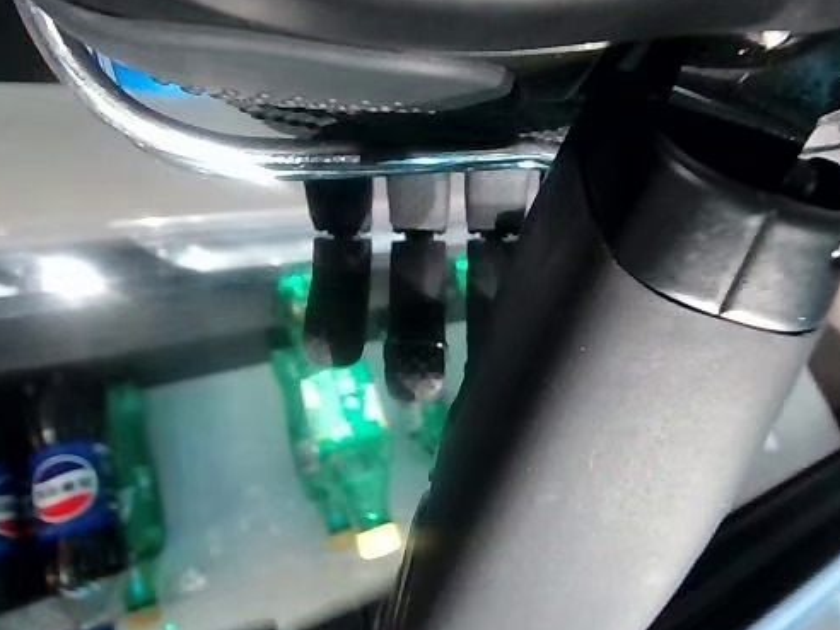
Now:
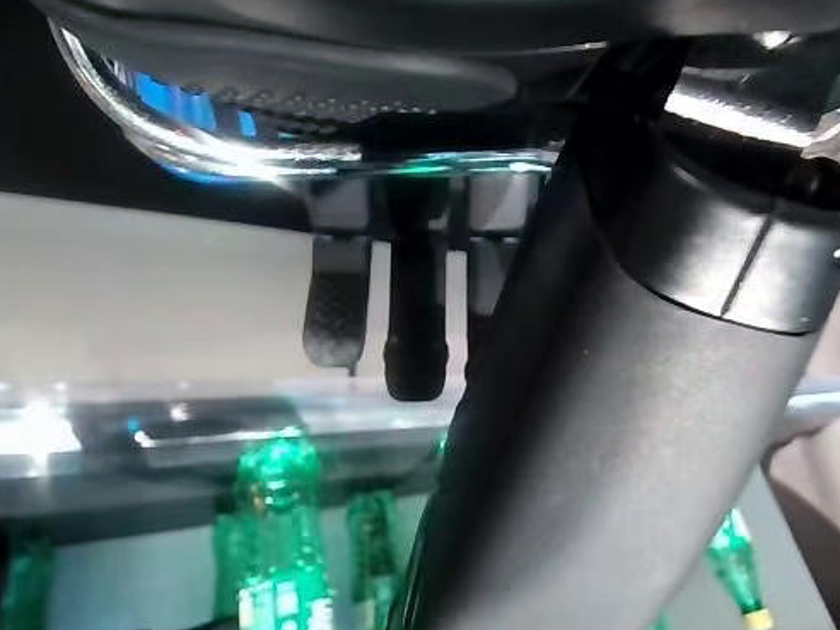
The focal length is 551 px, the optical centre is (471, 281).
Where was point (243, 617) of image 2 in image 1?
[313, 407]
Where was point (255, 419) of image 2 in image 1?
[292, 250]
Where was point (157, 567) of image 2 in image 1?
[231, 398]
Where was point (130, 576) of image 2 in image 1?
[209, 406]
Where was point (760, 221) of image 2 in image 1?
on the gripper
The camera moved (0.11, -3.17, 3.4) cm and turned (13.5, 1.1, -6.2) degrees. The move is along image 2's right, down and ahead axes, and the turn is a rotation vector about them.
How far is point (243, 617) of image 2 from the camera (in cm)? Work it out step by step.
Same point in image 1: (313, 407)
Lens distortion: small
Corrected for the turn = (313, 407) rotated by (-13.5, -1.1, 6.2) degrees = (266, 534)
Parallax in y = 534 - 617 = -83 px
Pixels from centre = 534 - 281 = 253 px
Depth = (focal length * move down - pixels from centre * move ahead) / parallax = (551 * (-3.17) - 253 * 3.4) / (-83) = (-1746.67 - 860.2) / (-83) = -2606.87 / (-83) = 31.4 cm
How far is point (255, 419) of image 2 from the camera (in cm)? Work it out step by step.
Same point in image 1: (292, 250)
Lens distortion: small
Corrected for the turn = (292, 250) rotated by (-13.5, -1.1, 6.2) degrees = (276, 361)
Parallax in y = 361 - 419 = -58 px
Pixels from centre = 361 - 281 = 80 px
Depth = (focal length * move down - pixels from centre * move ahead) / parallax = (551 * (-3.17) - 80 * 3.4) / (-58) = (-1746.67 - 272) / (-58) = -2018.67 / (-58) = 34.8 cm
